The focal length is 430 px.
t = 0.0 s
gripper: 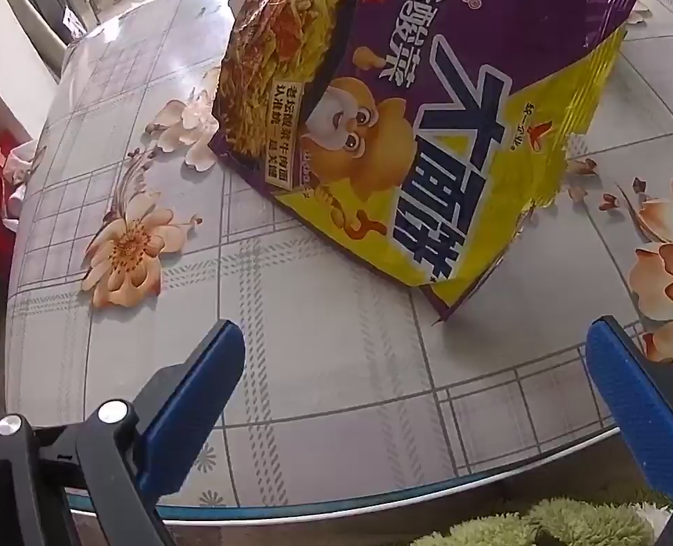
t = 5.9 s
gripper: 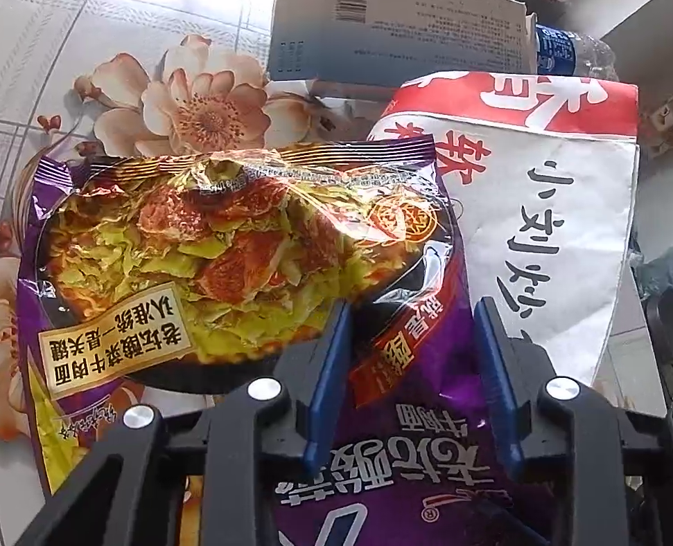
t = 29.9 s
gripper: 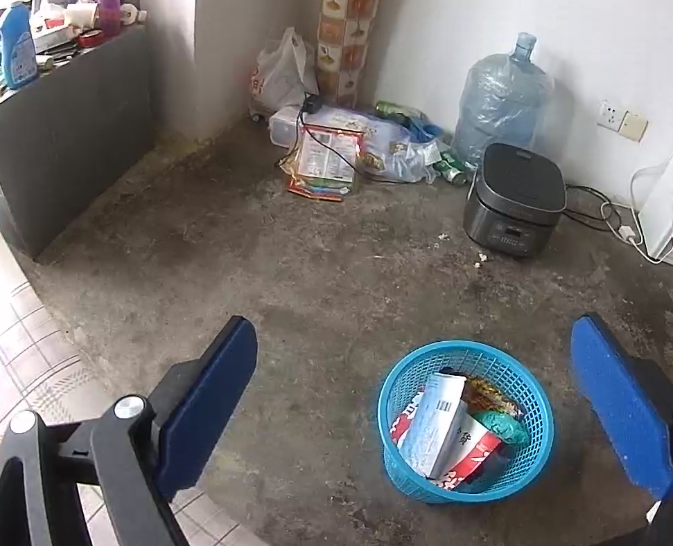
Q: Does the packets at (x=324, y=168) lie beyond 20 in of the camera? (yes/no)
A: yes
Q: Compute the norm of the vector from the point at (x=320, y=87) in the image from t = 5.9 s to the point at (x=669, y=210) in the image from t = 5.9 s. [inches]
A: Looks like 72.7 in.
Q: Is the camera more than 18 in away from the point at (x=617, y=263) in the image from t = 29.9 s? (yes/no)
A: yes
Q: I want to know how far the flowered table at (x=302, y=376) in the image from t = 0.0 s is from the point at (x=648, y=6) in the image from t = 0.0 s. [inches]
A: ~18.6 in
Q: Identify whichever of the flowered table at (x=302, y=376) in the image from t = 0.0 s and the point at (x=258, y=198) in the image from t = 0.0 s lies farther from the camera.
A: I think the point at (x=258, y=198) in the image from t = 0.0 s.
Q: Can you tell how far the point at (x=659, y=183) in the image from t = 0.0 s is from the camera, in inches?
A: That's 7.1 in.
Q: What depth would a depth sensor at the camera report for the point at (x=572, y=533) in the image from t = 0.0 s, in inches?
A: The point at (x=572, y=533) in the image from t = 0.0 s sits about 5.3 in away.
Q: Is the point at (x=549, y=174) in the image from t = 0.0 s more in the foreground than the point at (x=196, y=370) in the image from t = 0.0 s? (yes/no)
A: no
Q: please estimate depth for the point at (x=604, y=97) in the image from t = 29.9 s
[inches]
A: Around 43.8 in.
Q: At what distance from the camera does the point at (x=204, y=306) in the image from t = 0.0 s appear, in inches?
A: The point at (x=204, y=306) in the image from t = 0.0 s sits about 8.6 in away.
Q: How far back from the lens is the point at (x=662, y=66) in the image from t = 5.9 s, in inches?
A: Maybe 47.2 in.
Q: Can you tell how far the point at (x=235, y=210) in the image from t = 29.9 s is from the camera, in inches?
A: 43.7 in.
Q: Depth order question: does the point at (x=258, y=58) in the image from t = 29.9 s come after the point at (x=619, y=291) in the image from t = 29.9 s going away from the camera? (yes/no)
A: yes
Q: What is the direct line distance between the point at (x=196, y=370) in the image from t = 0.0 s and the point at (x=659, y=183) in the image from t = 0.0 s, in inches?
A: Estimated: 9.2 in.
